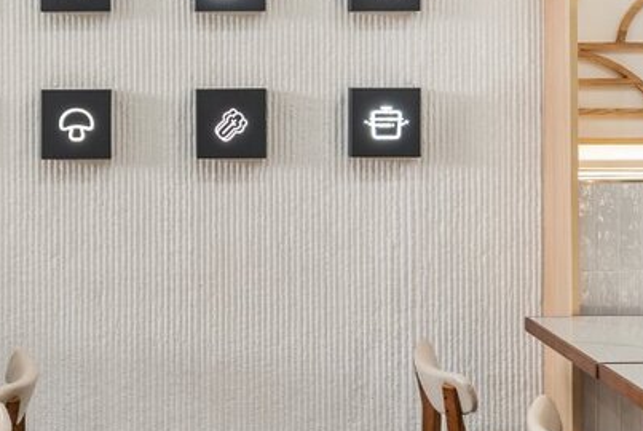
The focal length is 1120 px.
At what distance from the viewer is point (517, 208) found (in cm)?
375

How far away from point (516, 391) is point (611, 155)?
0.88m

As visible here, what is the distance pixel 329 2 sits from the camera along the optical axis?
3.61 metres

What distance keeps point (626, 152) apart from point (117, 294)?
1799 mm

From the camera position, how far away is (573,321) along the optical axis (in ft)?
11.6

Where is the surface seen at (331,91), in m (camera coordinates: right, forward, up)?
(0.03, 3.63, 0.40)

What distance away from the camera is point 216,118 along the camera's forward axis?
3545 millimetres

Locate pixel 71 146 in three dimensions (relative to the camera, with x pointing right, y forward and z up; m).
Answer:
(-0.79, 3.48, 0.22)

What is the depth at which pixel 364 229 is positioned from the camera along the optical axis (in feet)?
12.1

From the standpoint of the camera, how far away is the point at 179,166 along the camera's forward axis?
3.58m

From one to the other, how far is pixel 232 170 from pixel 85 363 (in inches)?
30.8

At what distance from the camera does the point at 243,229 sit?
3.63m

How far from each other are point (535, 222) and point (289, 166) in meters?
0.82

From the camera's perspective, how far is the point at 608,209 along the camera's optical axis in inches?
146

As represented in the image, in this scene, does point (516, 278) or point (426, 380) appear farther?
point (516, 278)

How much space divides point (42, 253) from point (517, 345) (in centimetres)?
157

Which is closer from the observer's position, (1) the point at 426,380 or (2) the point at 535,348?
(1) the point at 426,380

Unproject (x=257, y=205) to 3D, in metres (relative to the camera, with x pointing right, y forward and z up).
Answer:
(-0.21, 3.63, 0.03)

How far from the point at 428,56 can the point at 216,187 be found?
0.80m

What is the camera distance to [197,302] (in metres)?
3.63
